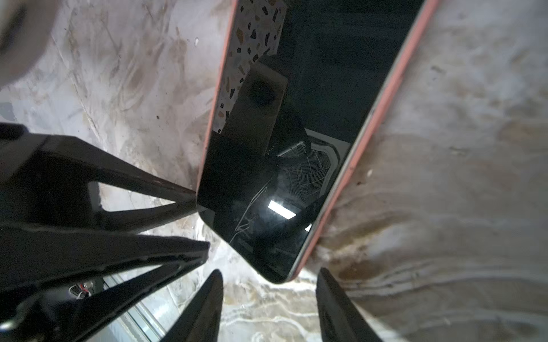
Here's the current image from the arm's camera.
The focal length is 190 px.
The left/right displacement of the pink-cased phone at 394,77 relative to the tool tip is 4.5 centimeters to the right.
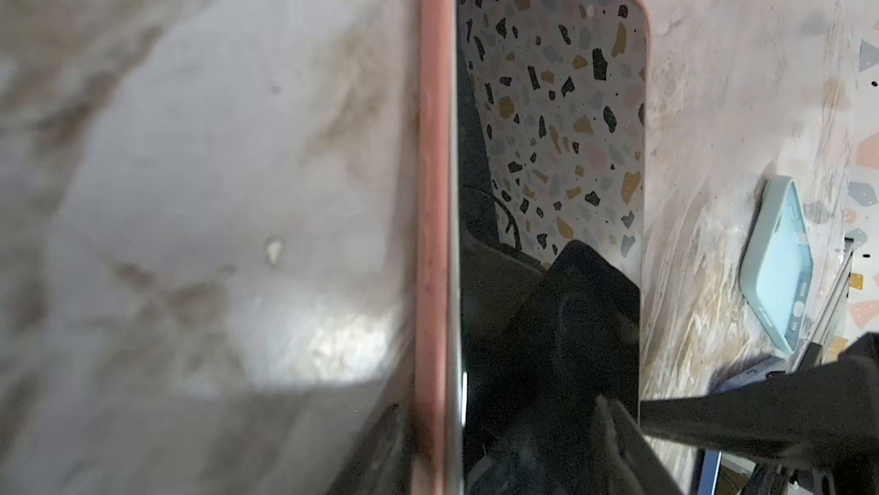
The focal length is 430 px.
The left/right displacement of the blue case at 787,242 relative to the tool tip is 20.6 centimeters to the right.
